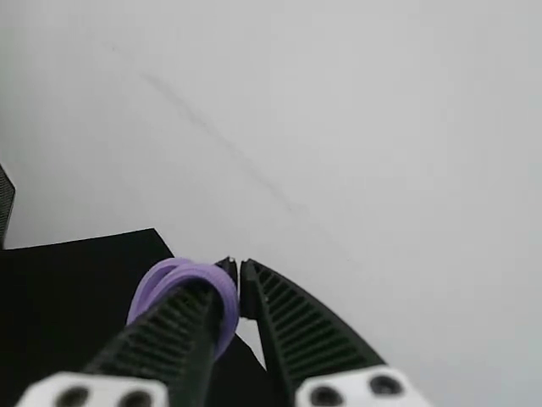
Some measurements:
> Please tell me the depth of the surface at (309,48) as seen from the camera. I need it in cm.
Around 49.7 centimetres.
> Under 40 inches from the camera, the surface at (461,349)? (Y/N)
Y
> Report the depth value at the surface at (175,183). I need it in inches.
I'd estimate 26.3 inches.
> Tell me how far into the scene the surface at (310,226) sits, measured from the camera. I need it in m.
Estimated at 0.507 metres.
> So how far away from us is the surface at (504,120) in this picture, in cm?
Somewhere near 37.0 centimetres.
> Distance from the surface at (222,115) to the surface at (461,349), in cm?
44.0 centimetres or so.
